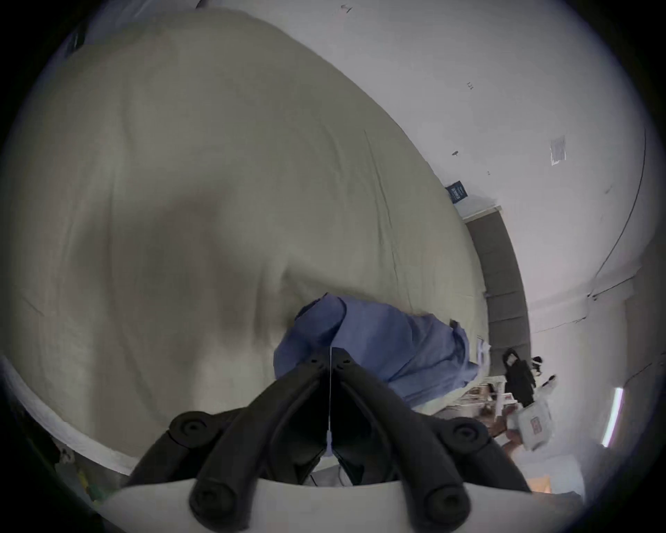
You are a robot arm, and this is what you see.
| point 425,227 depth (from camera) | 47.3 cm |
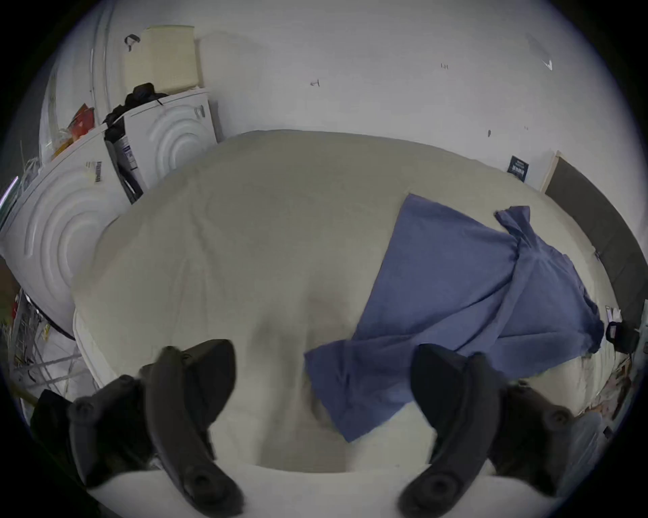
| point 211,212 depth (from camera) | 32.9 cm |
